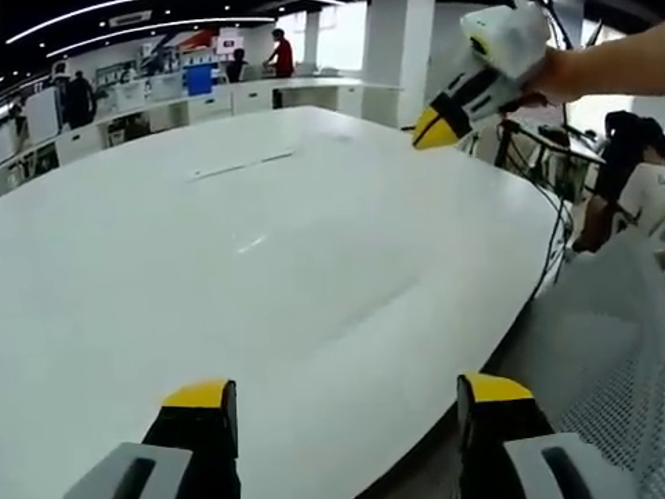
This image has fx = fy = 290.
- Is point (375, 253) less than 70 centimetres away from where the picture was taken?
- Yes.
- Is it the case that point (555, 386) lies farther from the camera than point (443, 7)?
- No.
- Depth to point (523, 364), please. Report lengths in cm.
- 22.7 centimetres.
- closest to cam between point (148, 83) and point (308, 250)?
- Point (308, 250).
- From this vantage point, how far off is point (151, 115) in cm?
- 370.2 centimetres.
- Estimate, in the real 3D scene, the distance from point (375, 253) to point (308, 250). Report lengths in cm.
- 8.4 centimetres.
